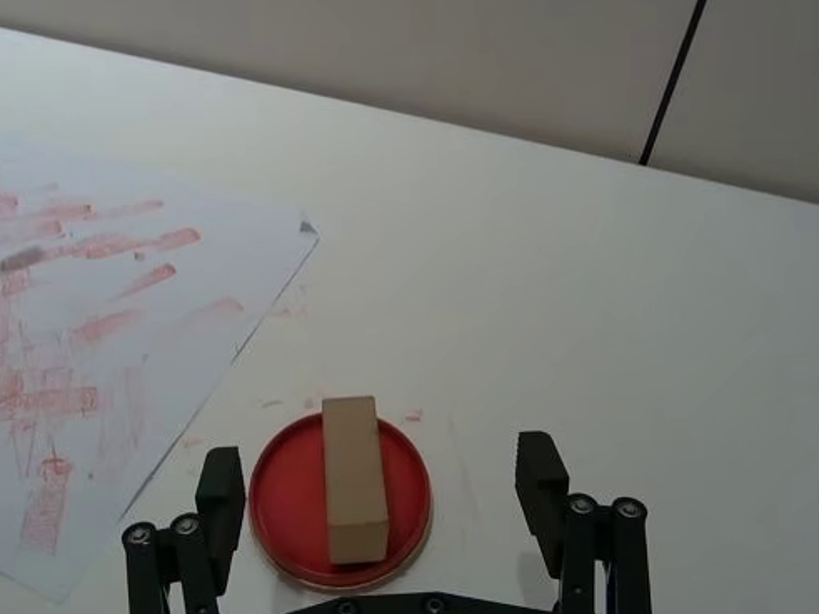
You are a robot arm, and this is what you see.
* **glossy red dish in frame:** yep
